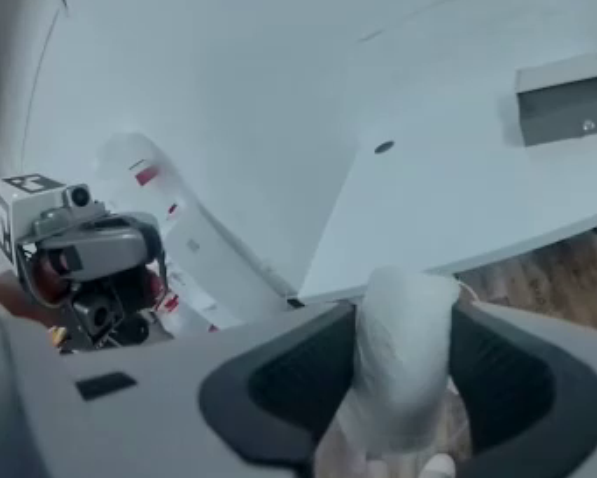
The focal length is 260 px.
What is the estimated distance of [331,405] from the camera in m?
0.105

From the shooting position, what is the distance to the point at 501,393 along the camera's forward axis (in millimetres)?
64

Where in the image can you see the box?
(585, 102)

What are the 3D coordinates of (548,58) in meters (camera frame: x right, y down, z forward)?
(0.634, -0.469, 0.374)

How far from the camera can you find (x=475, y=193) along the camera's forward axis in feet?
1.088

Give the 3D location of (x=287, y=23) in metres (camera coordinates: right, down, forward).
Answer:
(-0.074, -0.566, 0.596)

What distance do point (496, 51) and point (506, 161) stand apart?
411 mm

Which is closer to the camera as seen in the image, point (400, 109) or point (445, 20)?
point (445, 20)

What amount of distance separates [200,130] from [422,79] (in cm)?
76.4

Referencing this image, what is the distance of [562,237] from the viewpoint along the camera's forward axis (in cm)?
20.1

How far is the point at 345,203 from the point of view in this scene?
1.818 ft

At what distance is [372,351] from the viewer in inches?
4.17

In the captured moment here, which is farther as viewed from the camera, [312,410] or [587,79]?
[587,79]

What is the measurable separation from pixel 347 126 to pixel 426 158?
1.073 ft

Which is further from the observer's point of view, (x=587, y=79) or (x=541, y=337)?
(x=587, y=79)

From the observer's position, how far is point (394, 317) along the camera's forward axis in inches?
3.95

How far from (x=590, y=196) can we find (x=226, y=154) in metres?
1.008

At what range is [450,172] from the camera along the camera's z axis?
1.325ft
